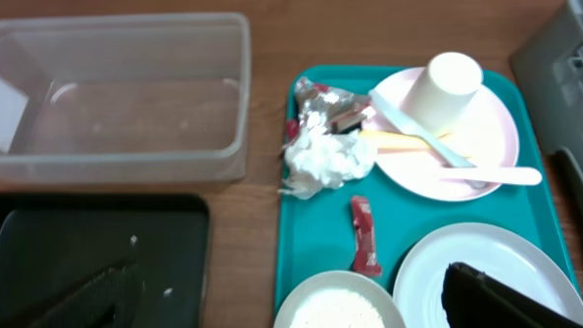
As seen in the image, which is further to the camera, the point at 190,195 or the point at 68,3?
the point at 68,3

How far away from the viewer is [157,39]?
15.63 inches

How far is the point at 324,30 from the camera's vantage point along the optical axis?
19.26 inches

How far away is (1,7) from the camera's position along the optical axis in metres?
0.533

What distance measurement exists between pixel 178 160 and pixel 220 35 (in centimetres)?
17.7

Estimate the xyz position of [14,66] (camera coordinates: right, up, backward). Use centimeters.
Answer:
(-35.5, 12.5, -40.4)

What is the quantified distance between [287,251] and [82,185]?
0.872ft

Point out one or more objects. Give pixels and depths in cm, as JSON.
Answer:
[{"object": "red sachet", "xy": [363, 235], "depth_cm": 34.2}, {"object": "white cup", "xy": [448, 85], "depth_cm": 33.1}, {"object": "pinkish plate", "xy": [493, 131], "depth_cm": 39.6}, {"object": "foil wrapper", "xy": [321, 105], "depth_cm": 39.6}, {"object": "crumpled napkin", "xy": [326, 161], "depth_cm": 33.0}]

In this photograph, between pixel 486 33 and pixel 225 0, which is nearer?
pixel 486 33

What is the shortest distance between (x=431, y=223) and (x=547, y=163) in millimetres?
175

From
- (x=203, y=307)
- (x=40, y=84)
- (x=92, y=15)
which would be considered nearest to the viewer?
(x=203, y=307)

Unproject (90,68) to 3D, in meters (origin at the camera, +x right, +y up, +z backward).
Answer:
(-0.281, 0.134, -0.442)

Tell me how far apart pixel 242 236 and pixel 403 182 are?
0.191 m

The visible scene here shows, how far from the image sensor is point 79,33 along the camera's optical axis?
387mm

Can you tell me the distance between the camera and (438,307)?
323 millimetres

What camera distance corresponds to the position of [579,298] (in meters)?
0.305

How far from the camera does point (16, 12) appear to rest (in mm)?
527

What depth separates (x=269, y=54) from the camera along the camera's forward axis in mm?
473
